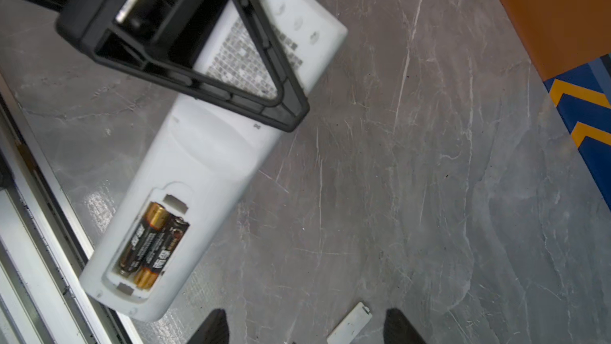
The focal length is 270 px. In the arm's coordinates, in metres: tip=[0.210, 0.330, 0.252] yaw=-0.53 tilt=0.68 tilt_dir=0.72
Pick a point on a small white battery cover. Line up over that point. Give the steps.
Small white battery cover: at (348, 329)
Where the gripper would land: (258, 249)
Offset right in the image: about 0.109 m
Offset up in the image: about -0.090 m
Image right, in the arm's axes = (cos(yaw), sin(yaw)) = (cos(-0.53), sin(-0.53)) = (0.863, -0.506)
Image up, in the arm's axes = (-sin(yaw), cos(yaw)) = (0.506, 0.863)
Move = offset right * image right + offset up * image up = 0.109 * (0.863, -0.506) + (-0.090) * (0.506, 0.863) = (0.049, -0.133) m
Goal = tip + move = (0.210, 0.330) + (0.049, -0.133) = (0.259, 0.197) m
Length of the move = sqrt(0.049^2 + (-0.133)^2) = 0.142 m
Lined up already (within 0.02 m)? 0.142 >= 0.02, so no
